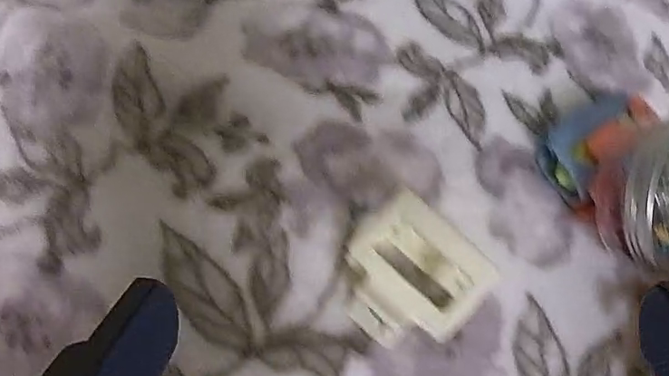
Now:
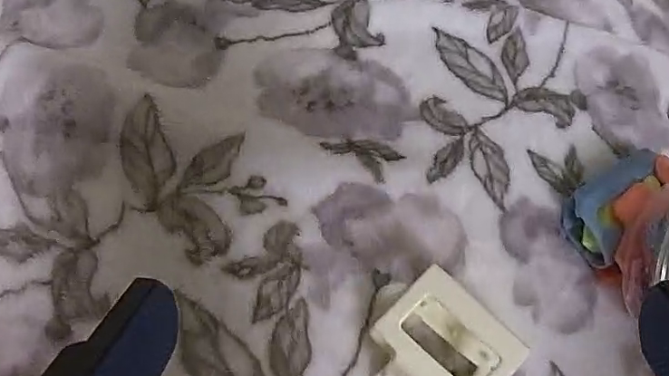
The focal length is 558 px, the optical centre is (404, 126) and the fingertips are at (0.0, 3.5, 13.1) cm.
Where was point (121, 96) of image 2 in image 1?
[113, 49]
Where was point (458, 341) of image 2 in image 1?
[434, 270]
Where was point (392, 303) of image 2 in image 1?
[367, 230]
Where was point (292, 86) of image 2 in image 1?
[274, 35]
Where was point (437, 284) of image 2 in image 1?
[412, 212]
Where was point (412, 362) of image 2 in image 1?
[388, 286]
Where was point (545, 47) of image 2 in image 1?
out of view
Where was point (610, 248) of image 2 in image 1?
[584, 184]
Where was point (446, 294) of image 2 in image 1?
[421, 222]
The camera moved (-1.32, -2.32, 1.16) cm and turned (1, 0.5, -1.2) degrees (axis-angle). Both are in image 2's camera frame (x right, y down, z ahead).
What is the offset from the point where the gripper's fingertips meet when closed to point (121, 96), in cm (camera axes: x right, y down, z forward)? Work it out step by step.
In image 1: (113, 49)
Lens distortion: too large to triangulate
Depth by eye ≈ 22.6 cm
Right of the camera ≈ -12.7 cm
Down from the camera ≈ -1.3 cm
From the fingertips = (right, down, depth) - fingertips = (-12.7, -1.3, 22.6) - (0.0, 3.5, 13.1) = (-12.7, -4.8, 9.5) cm
Is that point where the fingertips would close? no
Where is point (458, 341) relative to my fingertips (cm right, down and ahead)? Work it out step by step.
In image 1: (434, 270)
Lens distortion: too large to triangulate
Depth by eye ≈ 21.6 cm
Right of the camera ≈ 2.2 cm
Down from the camera ≈ 8.8 cm
From the fingertips = (right, down, depth) - fingertips = (2.2, 8.8, 21.6) - (0.0, 3.5, 13.1) = (2.2, 5.3, 8.5) cm
Is that point where the fingertips would close? no
